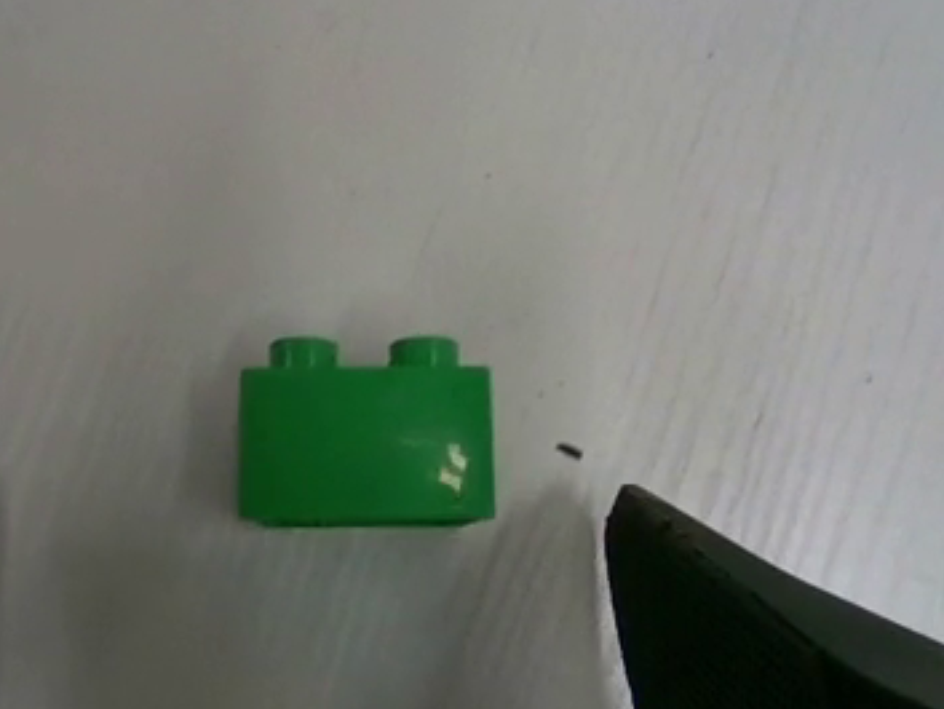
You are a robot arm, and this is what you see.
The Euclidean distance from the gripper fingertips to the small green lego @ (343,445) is 0.02 meters.
